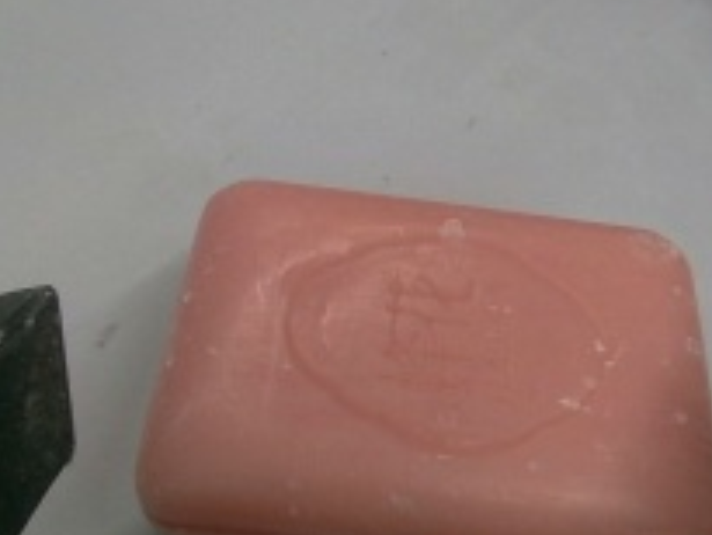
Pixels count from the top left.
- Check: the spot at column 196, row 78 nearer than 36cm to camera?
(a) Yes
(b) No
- a
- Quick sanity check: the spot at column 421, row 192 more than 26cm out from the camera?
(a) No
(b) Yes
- a
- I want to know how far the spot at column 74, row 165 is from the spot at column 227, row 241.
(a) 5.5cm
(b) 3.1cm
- a
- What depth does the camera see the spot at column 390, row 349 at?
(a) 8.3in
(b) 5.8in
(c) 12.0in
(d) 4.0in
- d
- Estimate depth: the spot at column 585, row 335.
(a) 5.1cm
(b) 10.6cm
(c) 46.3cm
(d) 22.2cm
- b
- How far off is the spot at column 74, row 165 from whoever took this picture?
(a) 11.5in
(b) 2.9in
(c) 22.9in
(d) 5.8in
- d
